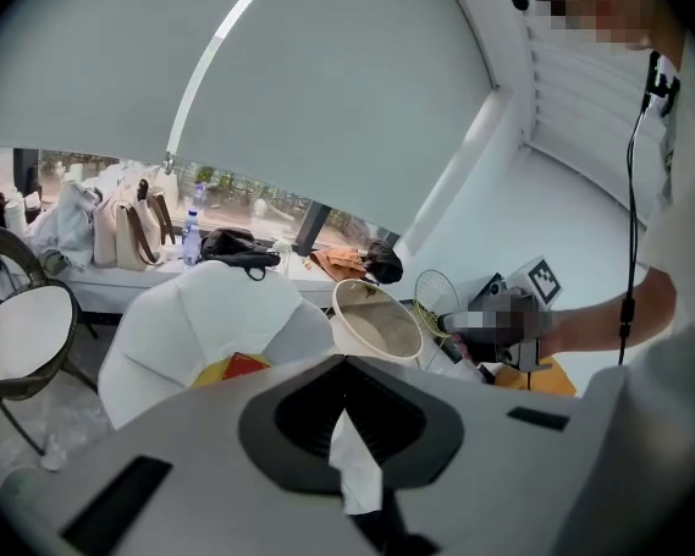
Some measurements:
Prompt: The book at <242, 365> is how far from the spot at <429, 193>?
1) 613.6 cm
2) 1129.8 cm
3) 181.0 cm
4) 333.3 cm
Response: 3) 181.0 cm

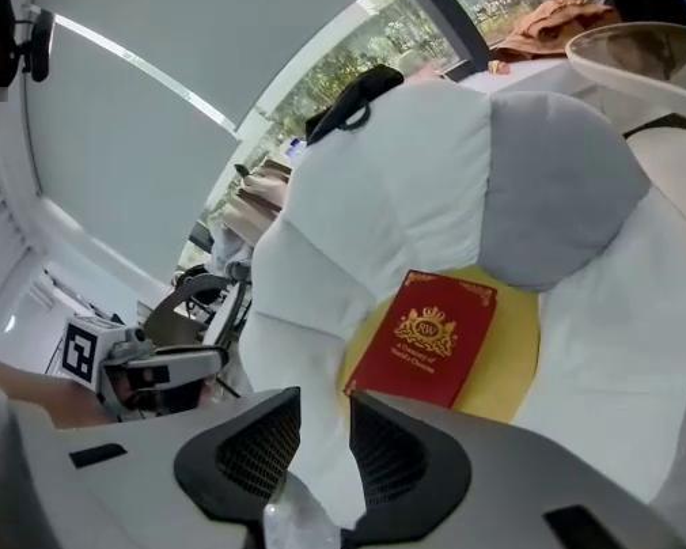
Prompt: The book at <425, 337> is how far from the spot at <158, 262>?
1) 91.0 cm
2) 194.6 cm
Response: 2) 194.6 cm

